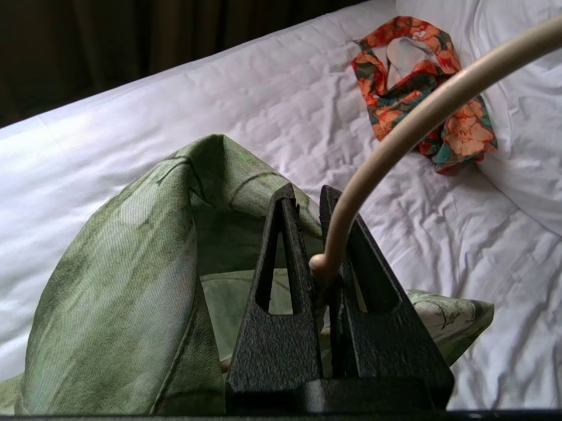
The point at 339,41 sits ninety-seven centimetres from the camera.
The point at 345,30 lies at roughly one hundred two centimetres from the camera.
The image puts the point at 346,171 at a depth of seventy-four centimetres.
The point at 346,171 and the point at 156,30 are one hundred seven centimetres apart.
